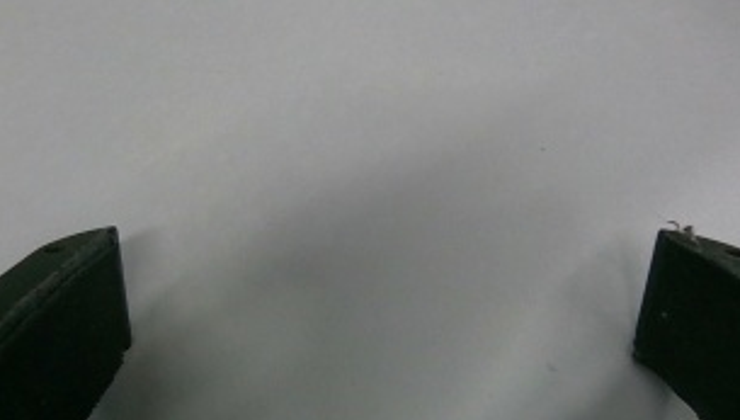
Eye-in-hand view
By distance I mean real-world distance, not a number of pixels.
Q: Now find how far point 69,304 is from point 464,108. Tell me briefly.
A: The estimated distance from point 69,304 to point 464,108 is 10.0 cm.
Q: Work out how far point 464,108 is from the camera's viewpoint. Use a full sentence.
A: The distance from the camera to point 464,108 comes out to 13.5 cm.
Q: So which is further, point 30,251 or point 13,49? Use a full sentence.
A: Between point 13,49 and point 30,251, the one that lies farther from the camera is point 13,49.
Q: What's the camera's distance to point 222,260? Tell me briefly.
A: Point 222,260 is at a depth of 11.5 cm.
